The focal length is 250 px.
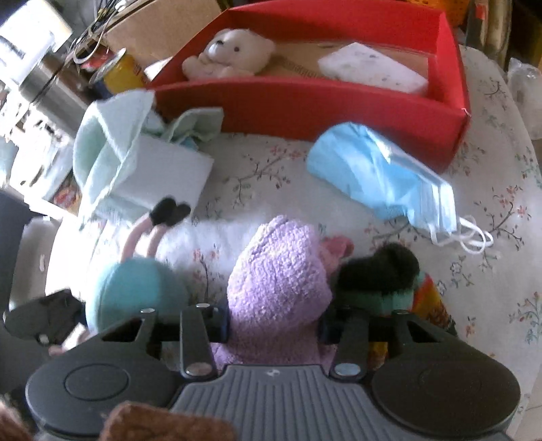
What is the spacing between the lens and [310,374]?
55 millimetres

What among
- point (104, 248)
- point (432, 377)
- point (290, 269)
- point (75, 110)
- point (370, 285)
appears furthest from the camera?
point (104, 248)

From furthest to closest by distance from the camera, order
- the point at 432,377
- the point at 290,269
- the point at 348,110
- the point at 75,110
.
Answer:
the point at 75,110 > the point at 348,110 > the point at 290,269 > the point at 432,377

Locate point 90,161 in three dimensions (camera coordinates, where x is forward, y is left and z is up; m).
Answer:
(0.178, 0.166, 0.066)

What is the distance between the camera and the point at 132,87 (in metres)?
0.197

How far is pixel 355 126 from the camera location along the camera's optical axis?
0.480ft

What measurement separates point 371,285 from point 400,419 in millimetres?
83

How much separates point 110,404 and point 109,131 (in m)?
0.171

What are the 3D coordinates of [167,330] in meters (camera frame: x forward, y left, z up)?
(0.080, 0.038, -0.034)

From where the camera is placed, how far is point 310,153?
169 mm

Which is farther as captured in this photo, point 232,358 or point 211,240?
point 211,240

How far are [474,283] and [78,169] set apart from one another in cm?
33.0

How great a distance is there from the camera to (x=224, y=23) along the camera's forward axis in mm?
237

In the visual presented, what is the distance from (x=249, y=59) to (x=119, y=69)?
13.7cm

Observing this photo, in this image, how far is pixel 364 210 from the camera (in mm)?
167

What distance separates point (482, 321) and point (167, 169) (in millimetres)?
256

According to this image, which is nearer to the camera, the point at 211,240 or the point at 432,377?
the point at 432,377

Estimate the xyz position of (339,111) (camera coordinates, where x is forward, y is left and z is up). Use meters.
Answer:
(0.149, -0.044, 0.081)

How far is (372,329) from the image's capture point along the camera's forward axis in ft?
0.264

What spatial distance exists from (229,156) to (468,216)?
0.657 ft

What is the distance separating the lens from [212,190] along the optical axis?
211 millimetres

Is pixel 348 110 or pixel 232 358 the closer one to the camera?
pixel 232 358

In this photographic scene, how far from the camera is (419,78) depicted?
0.162 m
